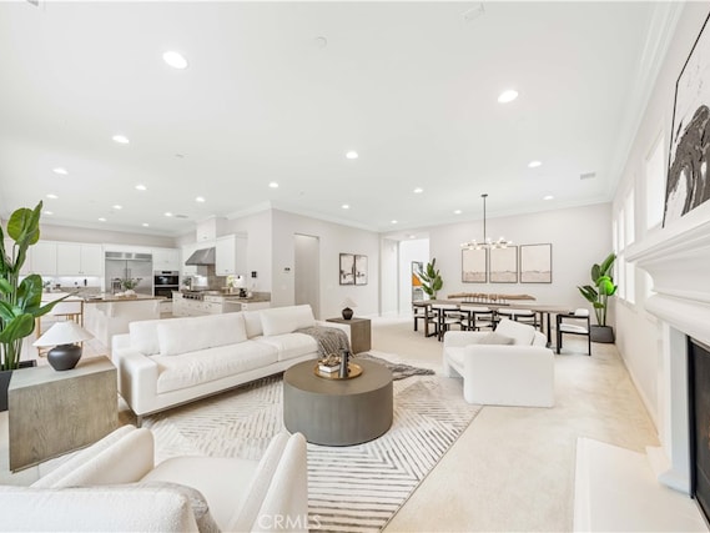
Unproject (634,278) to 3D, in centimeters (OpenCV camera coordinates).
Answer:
(325, 14, 377)

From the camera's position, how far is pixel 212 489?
4.00 feet

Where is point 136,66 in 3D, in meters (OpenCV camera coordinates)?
(-1.71, -1.55, 2.28)

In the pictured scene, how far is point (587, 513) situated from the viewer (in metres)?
1.49

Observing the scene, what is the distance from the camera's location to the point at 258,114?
3.04 meters

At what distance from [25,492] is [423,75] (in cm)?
305

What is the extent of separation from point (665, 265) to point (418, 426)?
201 cm

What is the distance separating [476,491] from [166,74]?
3716 millimetres

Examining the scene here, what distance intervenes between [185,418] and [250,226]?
514 cm

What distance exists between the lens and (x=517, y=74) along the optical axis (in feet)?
8.39

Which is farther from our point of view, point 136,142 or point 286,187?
point 286,187

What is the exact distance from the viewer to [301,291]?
761 cm

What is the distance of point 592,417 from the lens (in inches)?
114

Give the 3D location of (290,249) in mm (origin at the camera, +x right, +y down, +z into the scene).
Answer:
(-1526, -407, 6972)

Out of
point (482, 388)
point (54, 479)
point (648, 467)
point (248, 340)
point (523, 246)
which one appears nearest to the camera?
point (54, 479)

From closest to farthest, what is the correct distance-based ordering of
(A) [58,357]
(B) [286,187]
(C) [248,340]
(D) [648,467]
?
(D) [648,467] < (A) [58,357] < (C) [248,340] < (B) [286,187]

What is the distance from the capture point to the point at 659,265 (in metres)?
1.51

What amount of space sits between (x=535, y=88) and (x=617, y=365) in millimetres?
3939

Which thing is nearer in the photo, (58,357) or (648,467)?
(648,467)

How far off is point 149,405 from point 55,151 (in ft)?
12.1

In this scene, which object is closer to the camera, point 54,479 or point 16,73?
point 54,479

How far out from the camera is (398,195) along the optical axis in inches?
241

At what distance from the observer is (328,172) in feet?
15.7
